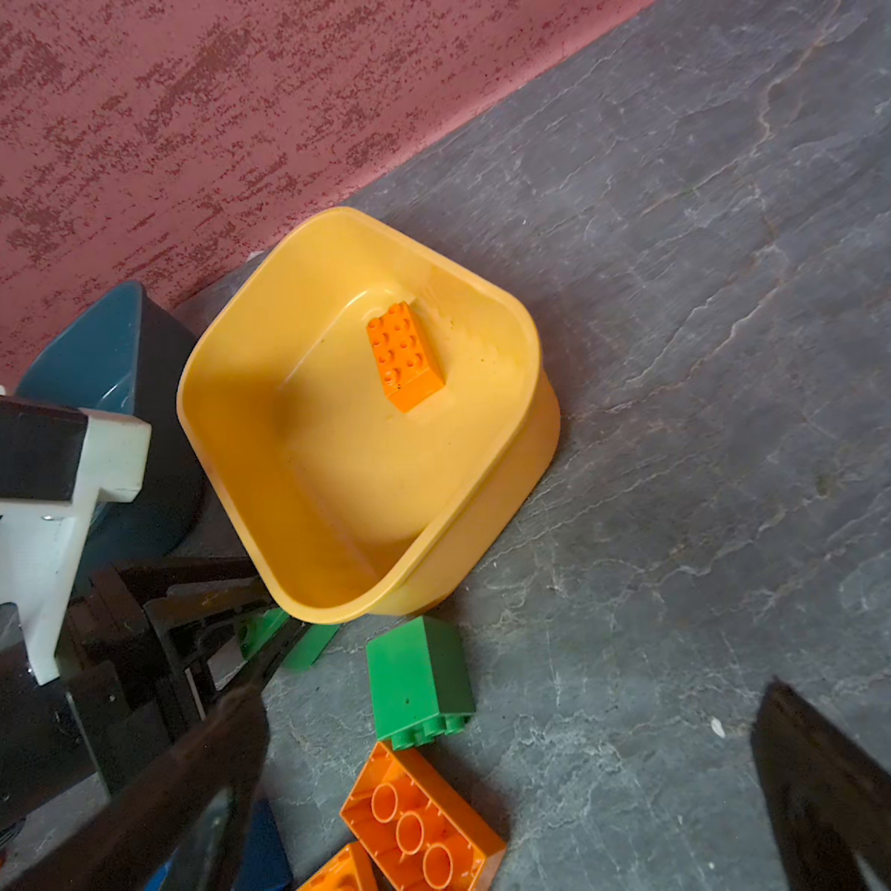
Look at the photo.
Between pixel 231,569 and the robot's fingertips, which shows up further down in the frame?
The robot's fingertips are further down in the frame.

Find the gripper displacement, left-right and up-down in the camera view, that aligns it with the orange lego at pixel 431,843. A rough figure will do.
3 centimeters left and 14 centimeters down in the gripper's own frame.

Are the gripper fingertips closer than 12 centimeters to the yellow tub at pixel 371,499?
No

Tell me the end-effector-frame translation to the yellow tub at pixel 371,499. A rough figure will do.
Measured from the fingertips in the end effector's frame, the yellow tub at pixel 371,499 lies 7 centimeters left, 8 centimeters down and 19 centimeters forward.

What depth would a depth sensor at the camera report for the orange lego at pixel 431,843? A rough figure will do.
The camera is 20 centimeters from the orange lego at pixel 431,843.

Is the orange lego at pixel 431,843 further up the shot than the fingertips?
No.

